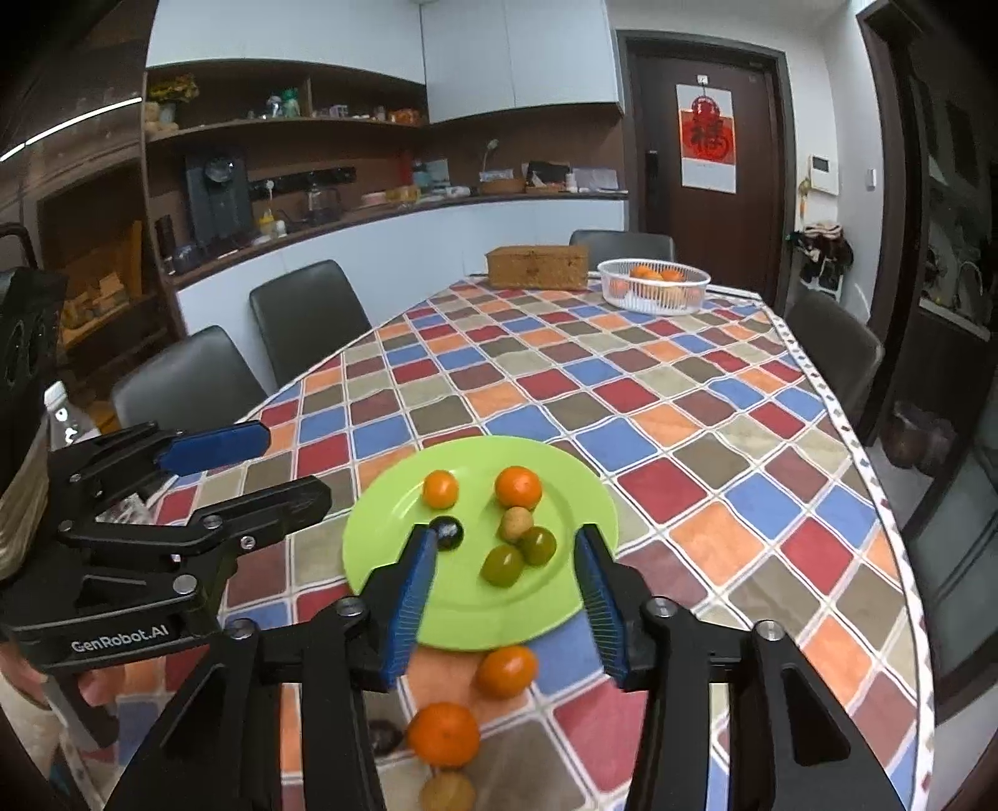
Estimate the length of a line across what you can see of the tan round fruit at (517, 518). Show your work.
Real size ≈ 3.0 cm
Opposite edges: (499, 535), (528, 509)
Apparent size = √((528 − 499)² + (535 − 509)²) = 39 px
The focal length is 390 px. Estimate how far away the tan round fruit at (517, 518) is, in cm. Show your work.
Distance from the camera = focal length × real size / apparent size = 390 × 3.0 / 39 = 30.0 cm
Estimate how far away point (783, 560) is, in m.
0.244
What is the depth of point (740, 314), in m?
0.732
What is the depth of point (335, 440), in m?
0.440
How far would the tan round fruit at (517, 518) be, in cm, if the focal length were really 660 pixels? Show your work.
Distance from the camera = focal length × real size / apparent size = 660 × 3.0 / 39 = 50.8 cm
